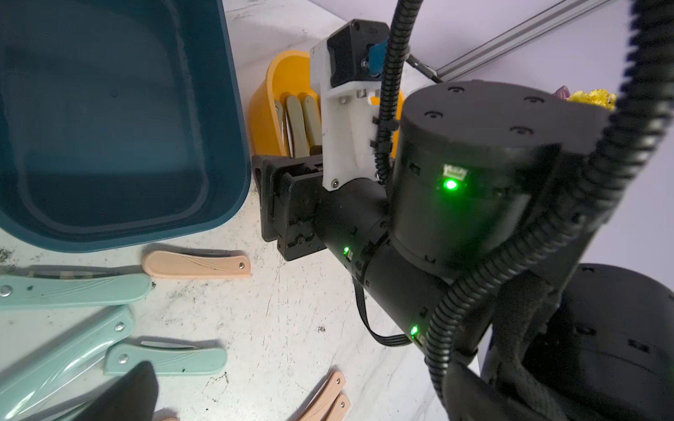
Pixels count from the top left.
1. Depth reading at the point at [55, 208]? Answer in millimeters.
approx. 186 mm
2. how far away is the teal box at [102, 119] from the camera in this shot
Answer in millimeters.
approx. 216 mm
3. Depth check: which is nearer the camera, the point at [20, 420] or the point at [397, 366]?
the point at [20, 420]
4. Could you estimate how far the point at [66, 209] is from the camera? Answer in millimeters.
approx. 190 mm
5. From where this photo was taken, how far away is the point at [520, 118]? Answer in millimeters.
approx. 103 mm
6. What's the camera depth reading for the point at [150, 209]? Answer in millimeters.
approx. 231 mm
